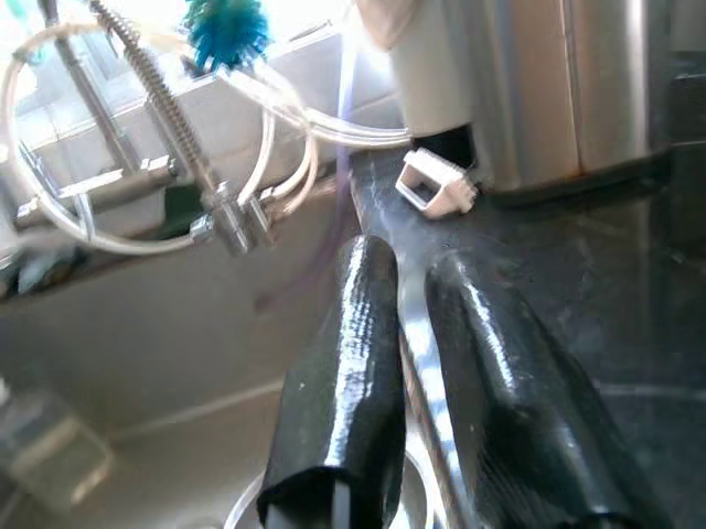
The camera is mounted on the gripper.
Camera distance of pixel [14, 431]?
Roughly 45.6 cm.
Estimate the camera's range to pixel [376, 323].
Roughly 6.7 cm.
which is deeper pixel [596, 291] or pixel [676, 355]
Pixel [596, 291].
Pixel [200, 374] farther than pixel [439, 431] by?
Roughly 37.5 cm.
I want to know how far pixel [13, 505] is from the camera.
Roughly 53.0 cm.
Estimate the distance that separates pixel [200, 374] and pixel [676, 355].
Roughly 48.7 cm.
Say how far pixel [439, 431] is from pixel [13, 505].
Roughly 62.5 cm.
